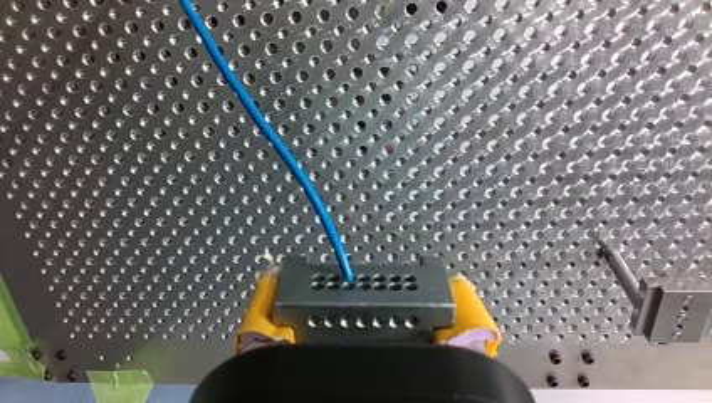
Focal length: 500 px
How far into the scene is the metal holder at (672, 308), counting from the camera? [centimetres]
30.7
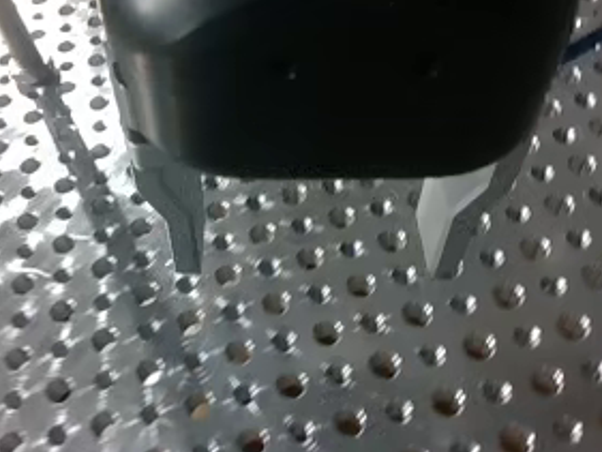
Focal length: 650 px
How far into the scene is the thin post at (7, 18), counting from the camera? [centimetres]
26.0
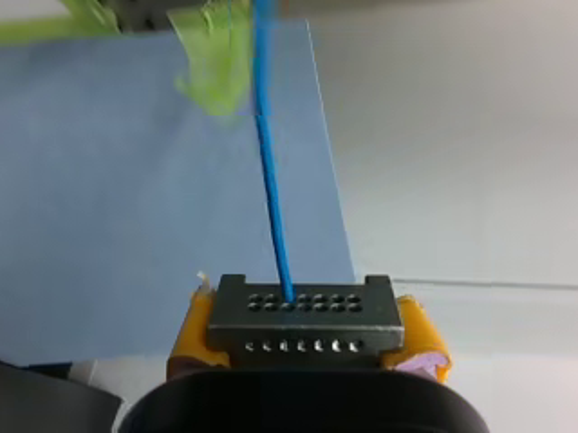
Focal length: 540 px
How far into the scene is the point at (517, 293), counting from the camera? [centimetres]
74.7
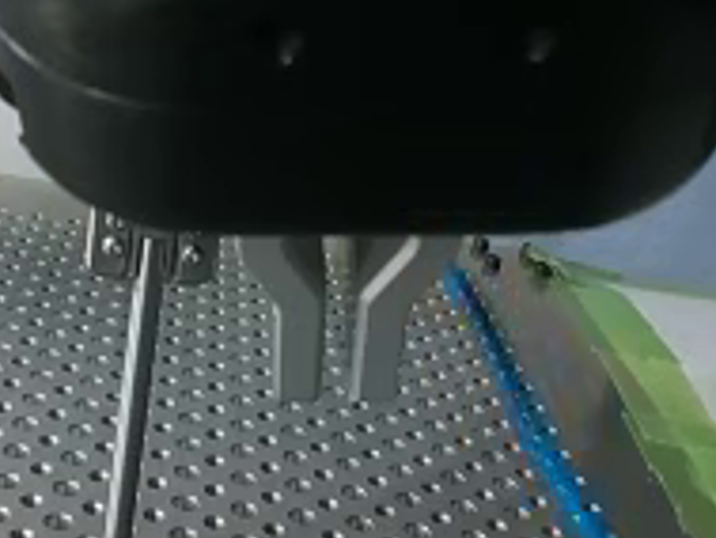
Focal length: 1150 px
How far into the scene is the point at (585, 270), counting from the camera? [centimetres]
71.4
